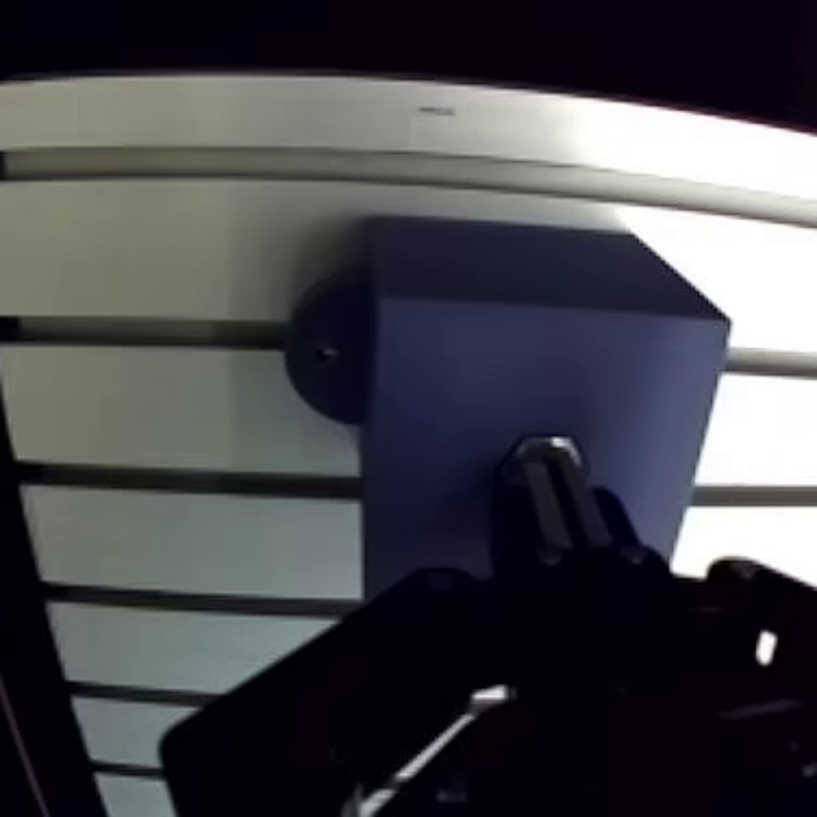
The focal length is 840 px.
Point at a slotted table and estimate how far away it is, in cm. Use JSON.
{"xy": [183, 237], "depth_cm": 22.2}
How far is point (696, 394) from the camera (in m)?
0.173
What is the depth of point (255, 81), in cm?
20.4
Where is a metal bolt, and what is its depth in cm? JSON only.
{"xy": [546, 476], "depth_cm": 16.7}
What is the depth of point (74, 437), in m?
0.248
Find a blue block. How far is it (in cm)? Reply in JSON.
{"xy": [531, 359], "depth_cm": 16.7}
